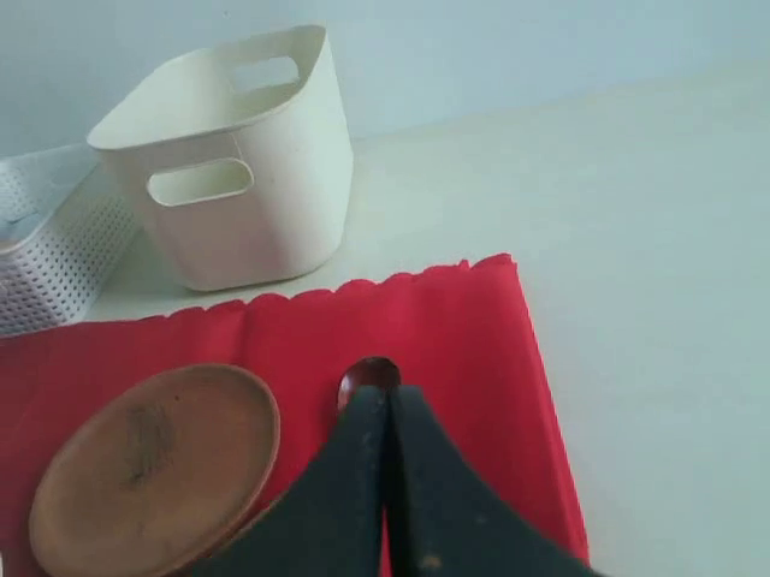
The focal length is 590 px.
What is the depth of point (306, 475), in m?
0.083
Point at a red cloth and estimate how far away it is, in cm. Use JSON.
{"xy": [452, 323], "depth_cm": 40.2}
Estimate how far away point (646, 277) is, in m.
0.409
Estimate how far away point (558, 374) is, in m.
0.359
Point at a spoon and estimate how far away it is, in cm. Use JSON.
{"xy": [373, 372], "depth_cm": 37.3}
